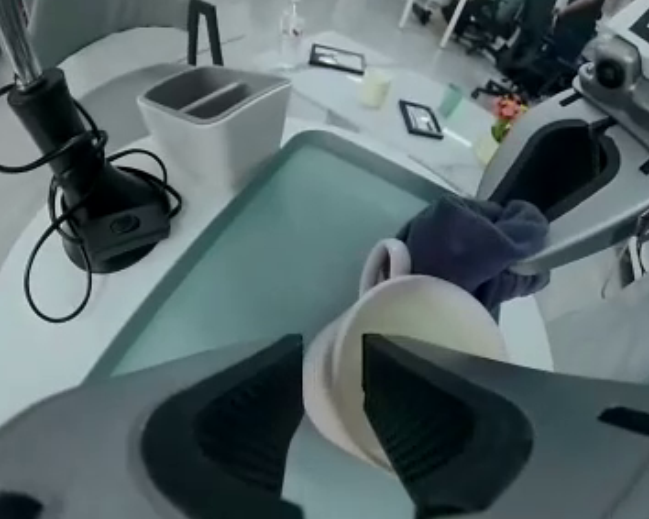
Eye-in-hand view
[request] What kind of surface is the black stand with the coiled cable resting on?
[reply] A white tabletop
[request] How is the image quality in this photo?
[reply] The image is a bit soft and low in detail, with muted colours.
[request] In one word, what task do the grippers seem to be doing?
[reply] Wiping
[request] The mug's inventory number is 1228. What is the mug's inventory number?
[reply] 1228
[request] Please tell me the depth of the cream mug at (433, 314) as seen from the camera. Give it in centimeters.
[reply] 12.5
